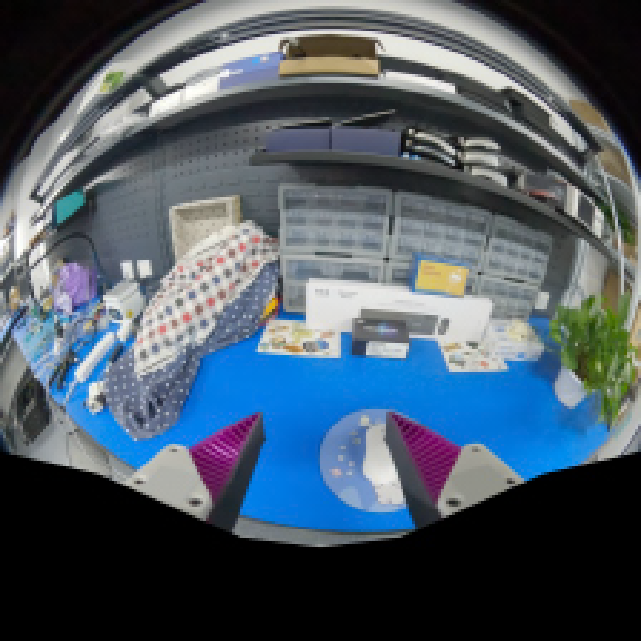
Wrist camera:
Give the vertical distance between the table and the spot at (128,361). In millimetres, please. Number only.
44

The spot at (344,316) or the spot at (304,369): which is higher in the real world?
spot at (344,316)

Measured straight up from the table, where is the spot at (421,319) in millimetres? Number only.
66

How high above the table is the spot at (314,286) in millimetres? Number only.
131

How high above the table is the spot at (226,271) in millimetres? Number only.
182

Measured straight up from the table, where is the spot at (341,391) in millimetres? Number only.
0

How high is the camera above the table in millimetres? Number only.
409

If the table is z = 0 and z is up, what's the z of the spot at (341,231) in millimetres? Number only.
263

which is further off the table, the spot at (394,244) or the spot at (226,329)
spot at (394,244)

